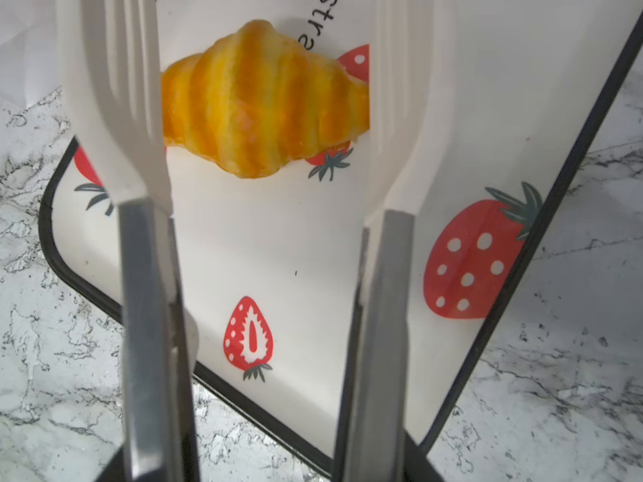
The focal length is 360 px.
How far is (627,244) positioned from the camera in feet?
0.712

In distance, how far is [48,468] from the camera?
0.223 metres

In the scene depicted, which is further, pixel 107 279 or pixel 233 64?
pixel 107 279

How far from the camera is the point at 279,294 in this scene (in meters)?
0.219

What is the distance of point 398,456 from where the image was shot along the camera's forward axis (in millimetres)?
65

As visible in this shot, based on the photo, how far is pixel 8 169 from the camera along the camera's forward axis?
0.760ft

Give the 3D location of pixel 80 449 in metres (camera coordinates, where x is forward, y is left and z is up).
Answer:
(0.223, 0.157, -0.126)

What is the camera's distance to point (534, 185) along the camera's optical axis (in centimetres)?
21.0

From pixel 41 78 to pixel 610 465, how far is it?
15.67 inches

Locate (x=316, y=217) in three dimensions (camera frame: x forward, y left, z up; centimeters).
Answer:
(22.0, 0.4, 1.4)

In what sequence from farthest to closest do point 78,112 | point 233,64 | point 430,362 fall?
point 430,362
point 233,64
point 78,112

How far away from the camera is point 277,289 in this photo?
0.719 ft

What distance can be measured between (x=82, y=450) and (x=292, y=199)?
20.3cm

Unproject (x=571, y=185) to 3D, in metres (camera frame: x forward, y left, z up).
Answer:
(0.219, -0.137, 0.030)

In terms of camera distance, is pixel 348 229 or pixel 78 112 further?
pixel 348 229

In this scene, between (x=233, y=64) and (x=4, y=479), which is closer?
(x=233, y=64)

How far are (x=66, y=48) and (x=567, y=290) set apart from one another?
0.807 ft

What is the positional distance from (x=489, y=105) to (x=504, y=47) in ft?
0.110

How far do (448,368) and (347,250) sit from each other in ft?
0.259

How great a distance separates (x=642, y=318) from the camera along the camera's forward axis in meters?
0.216

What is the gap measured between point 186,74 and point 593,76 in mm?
223

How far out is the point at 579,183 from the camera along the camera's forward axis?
21.9 centimetres

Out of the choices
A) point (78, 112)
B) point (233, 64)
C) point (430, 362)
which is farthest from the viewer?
point (430, 362)
